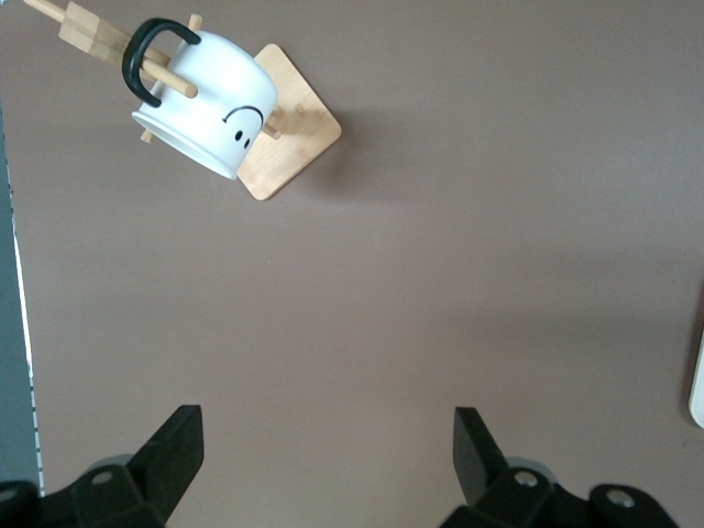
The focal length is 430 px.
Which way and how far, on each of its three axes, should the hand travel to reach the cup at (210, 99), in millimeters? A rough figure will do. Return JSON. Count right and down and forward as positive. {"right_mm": -101, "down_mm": -177, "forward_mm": 177}
